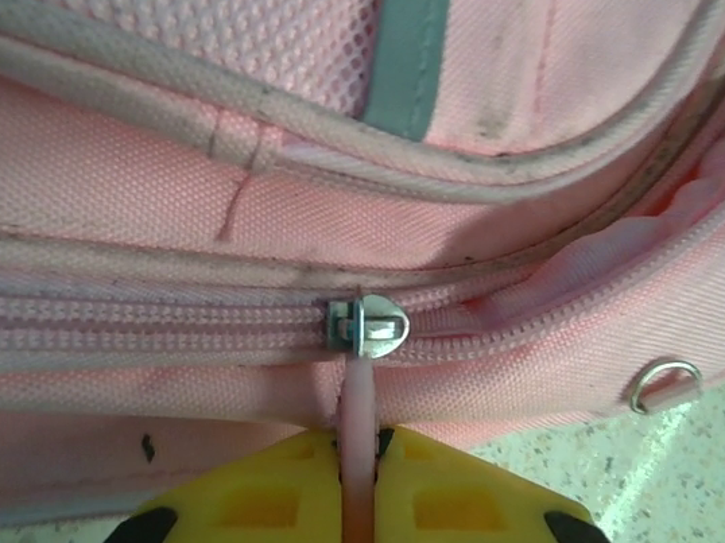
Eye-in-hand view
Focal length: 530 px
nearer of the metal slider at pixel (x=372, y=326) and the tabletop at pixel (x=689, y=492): metal slider
